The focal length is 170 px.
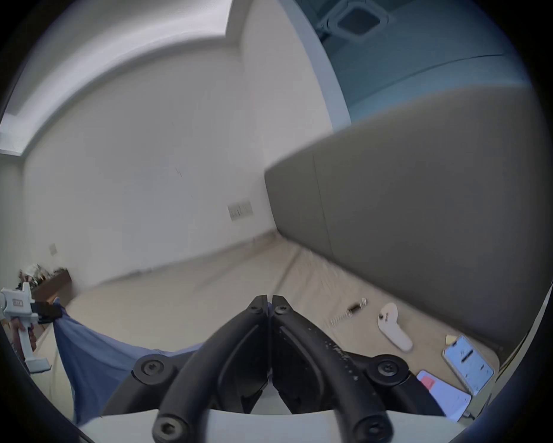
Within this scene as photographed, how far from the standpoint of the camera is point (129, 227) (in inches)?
39.70

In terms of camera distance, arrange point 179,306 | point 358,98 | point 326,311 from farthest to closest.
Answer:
point 358,98
point 179,306
point 326,311

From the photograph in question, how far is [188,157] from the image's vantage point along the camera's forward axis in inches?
43.91

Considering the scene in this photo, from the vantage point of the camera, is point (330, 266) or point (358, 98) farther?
point (358, 98)

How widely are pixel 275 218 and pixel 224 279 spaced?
66.8 centimetres

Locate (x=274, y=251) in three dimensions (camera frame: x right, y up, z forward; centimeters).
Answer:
(-1.3, -18.2, 100.5)

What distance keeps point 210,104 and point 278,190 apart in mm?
938

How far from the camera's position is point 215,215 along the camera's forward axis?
124.5 centimetres

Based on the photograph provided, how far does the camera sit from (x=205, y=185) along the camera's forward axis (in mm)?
1193

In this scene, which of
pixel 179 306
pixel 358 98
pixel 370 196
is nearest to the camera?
pixel 370 196

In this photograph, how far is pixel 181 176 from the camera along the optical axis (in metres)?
1.120

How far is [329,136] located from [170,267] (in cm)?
130.1

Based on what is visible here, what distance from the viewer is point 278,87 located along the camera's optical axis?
76.8 centimetres

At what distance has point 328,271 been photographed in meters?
0.661

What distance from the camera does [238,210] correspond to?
130.0 cm

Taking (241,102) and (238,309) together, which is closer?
(238,309)

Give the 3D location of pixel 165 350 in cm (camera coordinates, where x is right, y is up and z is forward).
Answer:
(-35.0, -40.6, 34.9)

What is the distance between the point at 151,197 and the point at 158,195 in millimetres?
64

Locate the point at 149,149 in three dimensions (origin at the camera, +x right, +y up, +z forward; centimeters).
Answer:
(-98.3, 56.5, 99.4)

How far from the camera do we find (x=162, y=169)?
1059 millimetres

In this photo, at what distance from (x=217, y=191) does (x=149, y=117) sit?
0.894m

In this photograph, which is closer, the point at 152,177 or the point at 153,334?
the point at 153,334

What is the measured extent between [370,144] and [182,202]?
1.239 m
